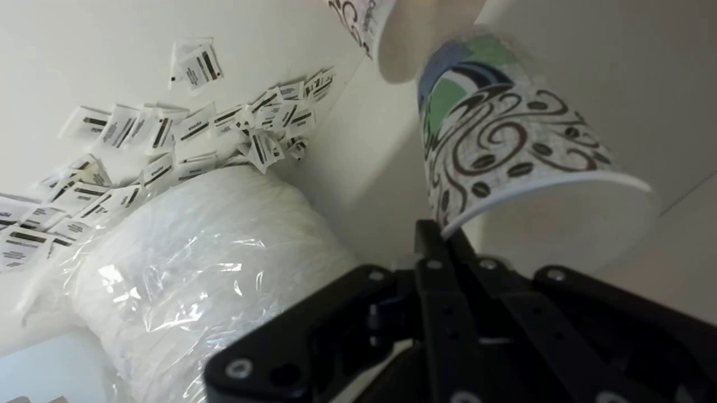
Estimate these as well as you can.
- dist pixel (573, 346) to the patterned paper cup seen at (504, 129) (centimetres): 8.9
- Euclidean distance pixel (262, 104) to pixel (377, 154) (centimetres): 13.7
- estimated depth of pixel (592, 361) (centimetres): 7.8
- camera depth of pixel (573, 346) (centimetres): 8.4
- range to pixel (171, 122) (centimetres): 30.1
- distance between pixel (171, 122) and pixel (497, 19) (centimetres): 28.7
- 3D dist pixel (565, 39) to pixel (592, 361) (centimetres): 33.7
- which farther the patterned paper cup seen at (504, 129) vs pixel (565, 39): pixel (565, 39)
